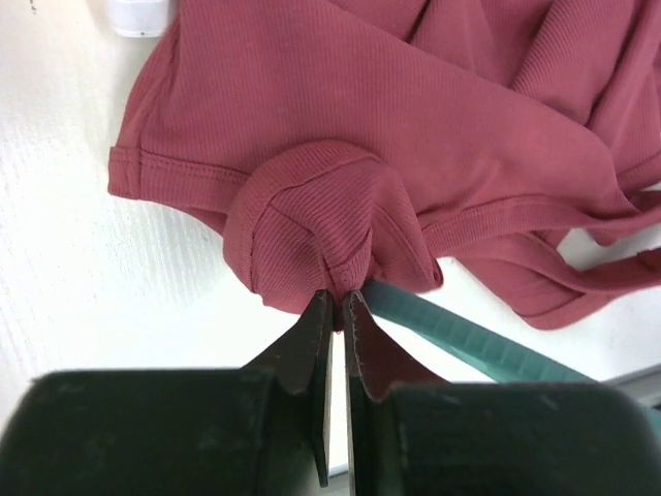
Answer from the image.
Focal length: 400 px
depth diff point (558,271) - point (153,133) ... 8.7 centimetres
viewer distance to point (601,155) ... 21.1 centimetres
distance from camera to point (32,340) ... 19.4 centimetres
